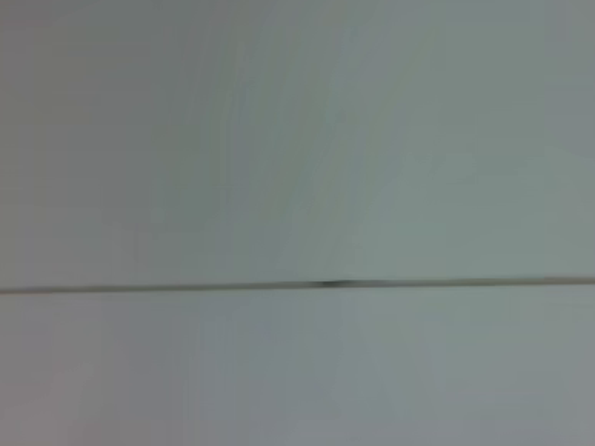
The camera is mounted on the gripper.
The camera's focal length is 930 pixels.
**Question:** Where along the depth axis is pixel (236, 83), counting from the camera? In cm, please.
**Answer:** Approximately 48.7 centimeters.

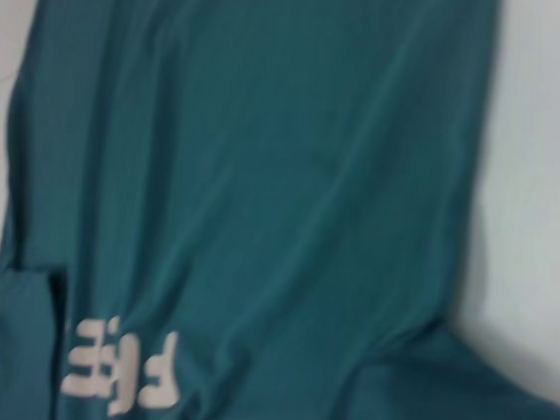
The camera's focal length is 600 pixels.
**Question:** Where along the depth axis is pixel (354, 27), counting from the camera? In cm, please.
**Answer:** Approximately 35.5 centimeters.

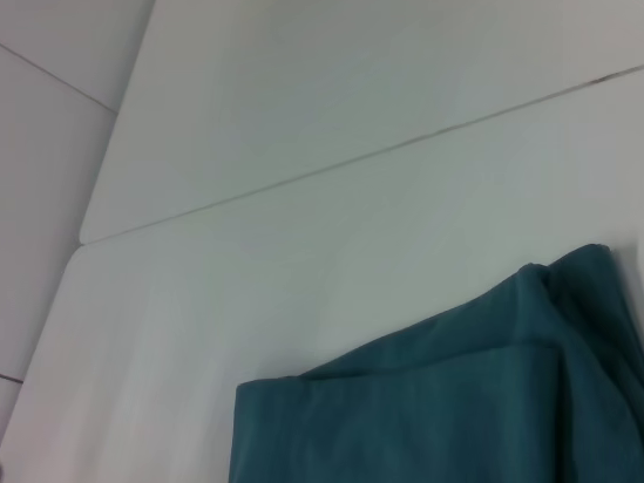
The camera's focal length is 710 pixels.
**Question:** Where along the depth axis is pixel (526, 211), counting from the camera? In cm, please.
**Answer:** Approximately 41.4 centimeters.

